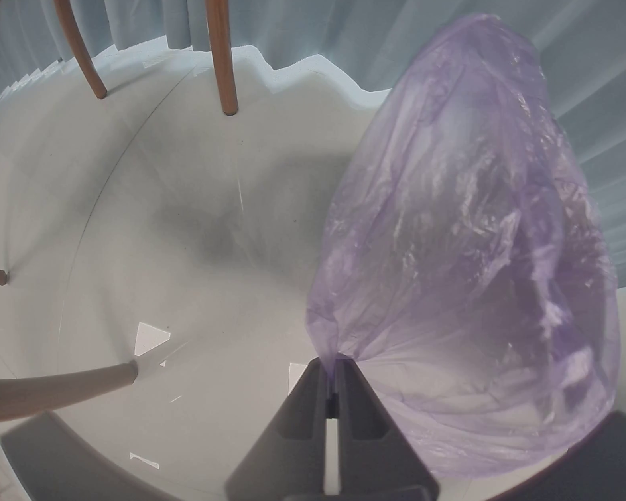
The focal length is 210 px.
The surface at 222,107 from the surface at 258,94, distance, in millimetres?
Best guess: 82 millimetres.
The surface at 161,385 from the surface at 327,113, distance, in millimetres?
Best guess: 502 millimetres.
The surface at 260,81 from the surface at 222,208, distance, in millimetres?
Best guess: 292 millimetres.
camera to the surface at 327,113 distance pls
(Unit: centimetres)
It's roughly 34.9 centimetres from the lens.
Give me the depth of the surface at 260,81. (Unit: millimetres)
That's 341 millimetres.
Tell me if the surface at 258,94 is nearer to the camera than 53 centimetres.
yep
